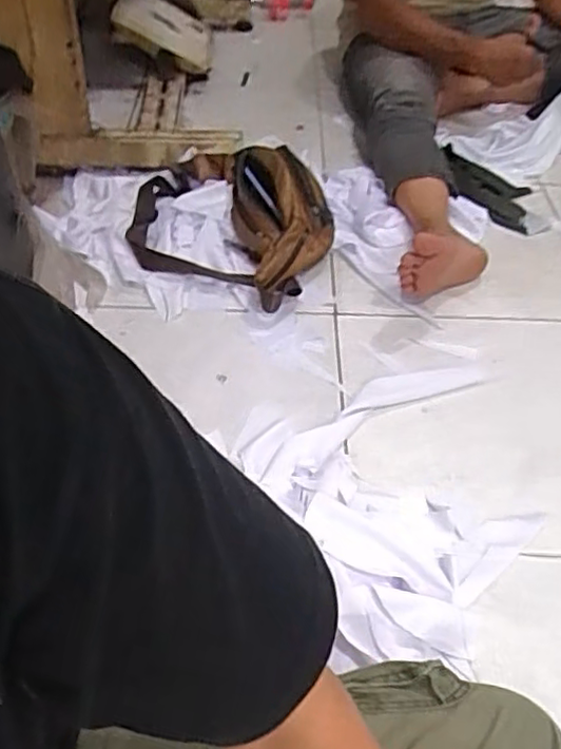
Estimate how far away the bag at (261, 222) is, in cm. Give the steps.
Opposite edges: (125, 233), (335, 233)
True span ≈ 32.8 cm
Span in pixels = 335 - 125 = 210 px
Focal length ≈ 680 px
Depth = focal length · true span / span in pixels = 680 · 32.8 / 210 = 106.2 cm
